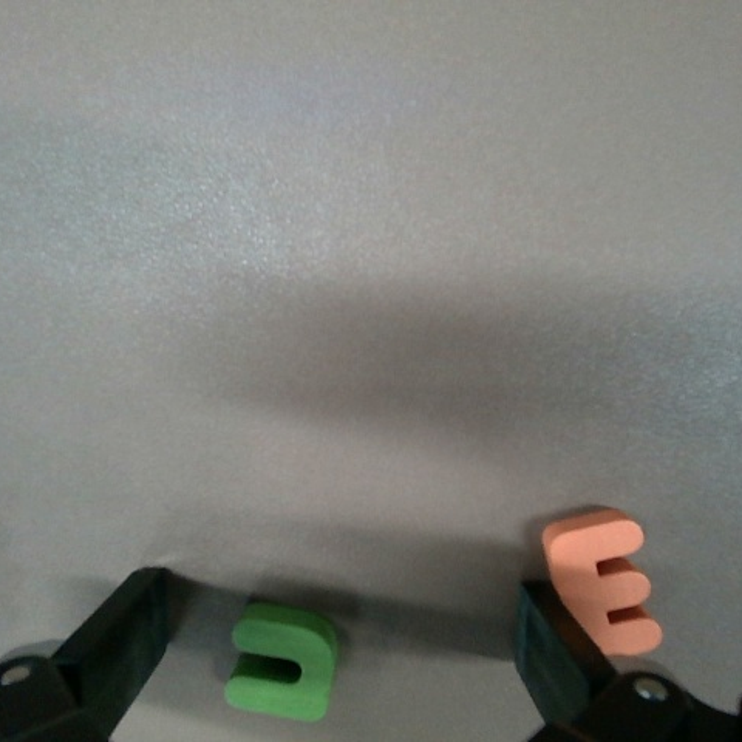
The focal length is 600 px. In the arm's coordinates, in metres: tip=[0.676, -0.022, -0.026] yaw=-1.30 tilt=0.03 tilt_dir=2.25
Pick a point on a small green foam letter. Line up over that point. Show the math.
Small green foam letter: at (283, 671)
Going straight down, the gripper lands at: (346, 604)
Offset right in the image: about -0.013 m
Offset up in the image: about -0.005 m
Image right, in the arm's axes = (cos(yaw), sin(yaw)) = (cos(-1.30), sin(-1.30)) = (0.267, -0.964)
Image up, in the arm's axes = (-sin(yaw), cos(yaw)) = (0.964, 0.267)
Move = offset right * image right + offset up * image up = -0.013 * (0.267, -0.964) + (-0.005) * (0.964, 0.267) = (-0.008, 0.011) m
Goal = tip + move = (0.676, -0.022) + (-0.008, 0.011) = (0.668, -0.011) m
Length of the move = sqrt((-0.008)^2 + 0.011^2) = 0.014 m
Lined up before the move (within 0.02 m)? 0.014 < 0.02, so yes
